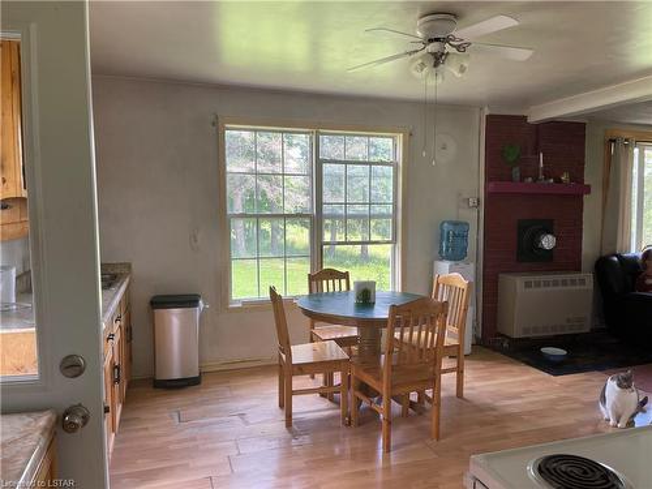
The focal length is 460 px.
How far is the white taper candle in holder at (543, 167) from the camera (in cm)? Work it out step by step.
Opposite edges: (541, 151), (541, 182)
Actual size ≈ 32.8 cm
Size in pixels = 182 − 151 = 31 px
Depth = focal length × actual size / size in pixels = 460 × 32.8 / 31 = 486.7 cm
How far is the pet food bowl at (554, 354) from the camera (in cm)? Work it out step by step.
Opposite edges: (540, 352), (568, 355)
Actual size ≈ 26.0 cm
Size in pixels = √((568 − 540)² + (355 − 352)²) = 28 px
Depth = focal length × actual size / size in pixels = 460 × 26.0 / 28 = 427.1 cm
